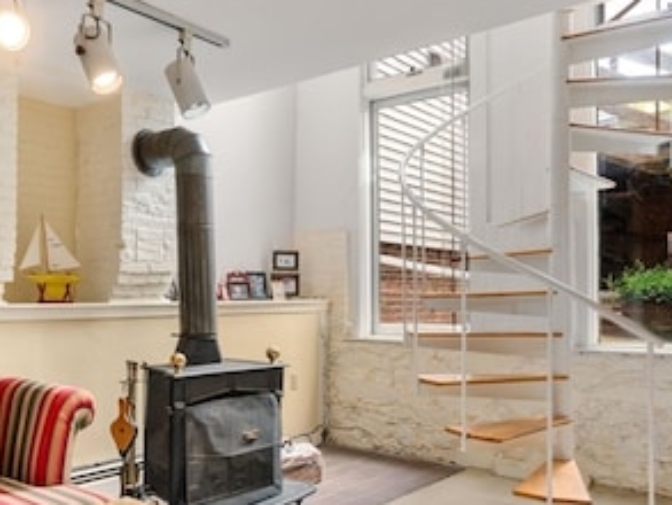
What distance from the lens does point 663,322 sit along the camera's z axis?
4.61m

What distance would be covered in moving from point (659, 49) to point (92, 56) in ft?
11.5

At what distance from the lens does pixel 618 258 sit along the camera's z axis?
476 cm

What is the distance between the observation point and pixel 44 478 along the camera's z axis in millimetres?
2449

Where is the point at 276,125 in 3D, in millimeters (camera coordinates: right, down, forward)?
(-512, -1014, 5705)

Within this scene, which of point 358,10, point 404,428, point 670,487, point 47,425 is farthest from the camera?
point 404,428

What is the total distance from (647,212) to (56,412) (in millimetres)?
3749

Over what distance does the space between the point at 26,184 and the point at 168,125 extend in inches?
38.1

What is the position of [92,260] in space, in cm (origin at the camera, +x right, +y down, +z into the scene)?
(-152, 5, 414)

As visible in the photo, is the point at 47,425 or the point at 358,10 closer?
the point at 47,425

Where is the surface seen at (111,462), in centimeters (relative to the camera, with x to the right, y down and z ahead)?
(-129, 120, 375)

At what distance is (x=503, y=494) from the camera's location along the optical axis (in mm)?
4232

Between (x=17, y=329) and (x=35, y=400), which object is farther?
(x=17, y=329)

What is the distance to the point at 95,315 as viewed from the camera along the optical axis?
3740 millimetres

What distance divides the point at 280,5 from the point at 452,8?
2.48 ft

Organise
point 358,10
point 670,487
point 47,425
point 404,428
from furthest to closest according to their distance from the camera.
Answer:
point 404,428
point 670,487
point 358,10
point 47,425

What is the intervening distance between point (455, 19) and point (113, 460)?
2894 millimetres

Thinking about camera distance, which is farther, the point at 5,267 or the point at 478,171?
the point at 478,171

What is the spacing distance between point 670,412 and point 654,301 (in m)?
0.69

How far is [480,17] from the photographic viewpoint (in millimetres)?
3416

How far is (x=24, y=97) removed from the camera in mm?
4028

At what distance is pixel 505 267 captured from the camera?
3.94m

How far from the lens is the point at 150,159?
4.06 meters
